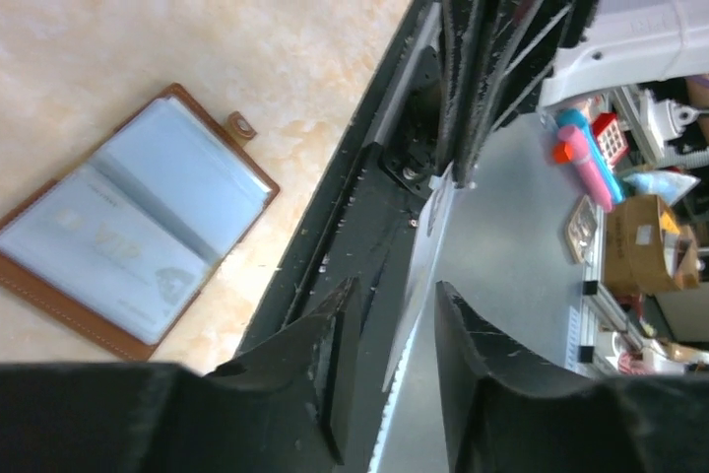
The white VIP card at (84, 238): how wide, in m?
0.060 m
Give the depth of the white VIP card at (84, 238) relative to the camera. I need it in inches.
9.2 in
